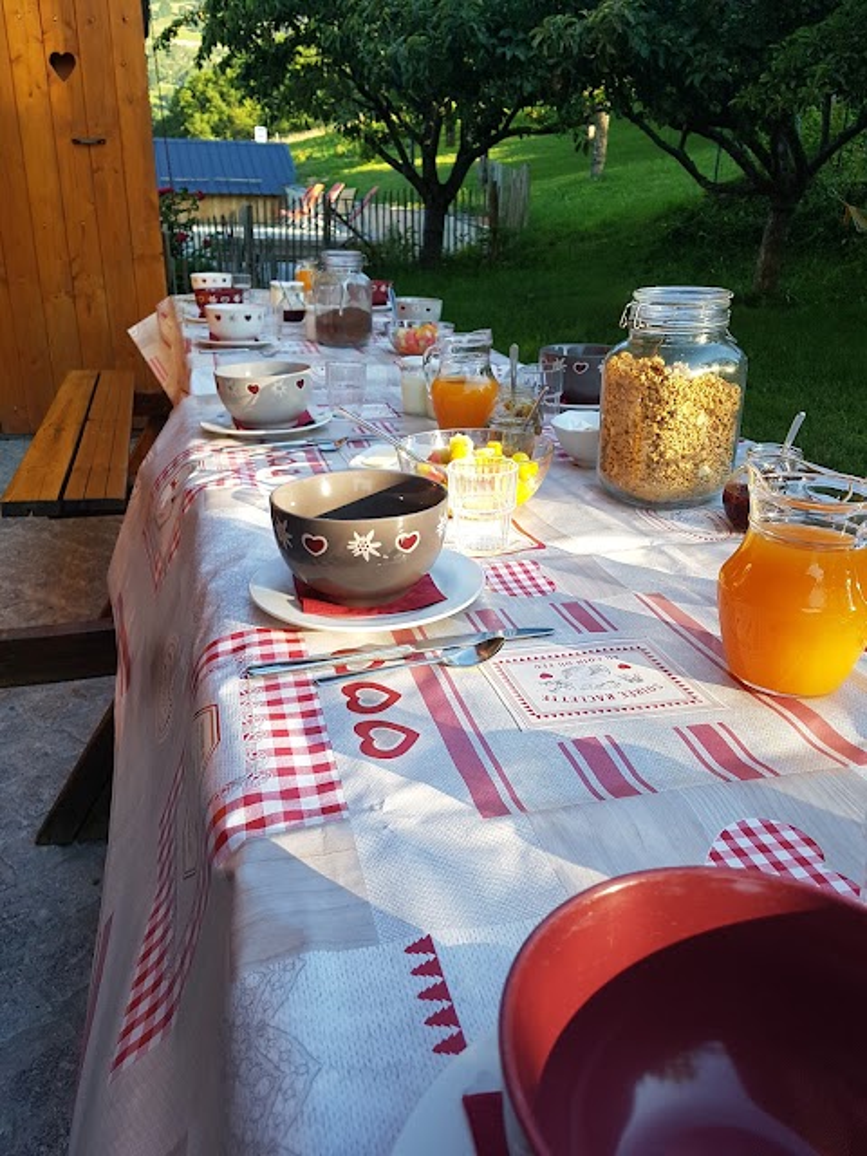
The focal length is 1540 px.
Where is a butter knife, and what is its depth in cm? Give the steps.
Location: (396, 649)
Edge pixels: (244, 671), (551, 627)
Apparent span = √((551 - 244)² + (671 - 627)²) = 310 px
Physical span ≈ 22.9 cm
Distance = focal length · physical span / apparent span = 1540 · 22.9 / 310 = 113.8 cm
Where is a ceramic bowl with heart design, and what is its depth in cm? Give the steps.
Location: (360, 531)
Edge pixels: (275, 533), (445, 531)
Apparent span = √((445 - 275)² + (533 - 531)²) = 170 px
Physical span ≈ 12.8 cm
Distance = focal length · physical span / apparent span = 1540 · 12.8 / 170 = 116.0 cm
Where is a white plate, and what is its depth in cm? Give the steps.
Location: (443, 575)
Edge pixels: (257, 604), (481, 591)
Apparent span = √((481 - 257)² + (604 - 591)²) = 224 px
Physical span ≈ 17.8 cm
Distance = focal length · physical span / apparent span = 1540 · 17.8 / 224 = 122.4 cm
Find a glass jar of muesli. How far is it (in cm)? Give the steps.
Location: (671, 398)
Edge pixels: (656, 506), (687, 286)
Apparent span = √((687 - 656)² + (506 - 286)²) = 222 px
Physical span ≈ 20.5 cm
Distance = focal length · physical span / apparent span = 1540 · 20.5 / 222 = 142.2 cm
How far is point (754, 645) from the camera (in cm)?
108.6
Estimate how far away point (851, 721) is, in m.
1.059
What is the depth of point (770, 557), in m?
1.088
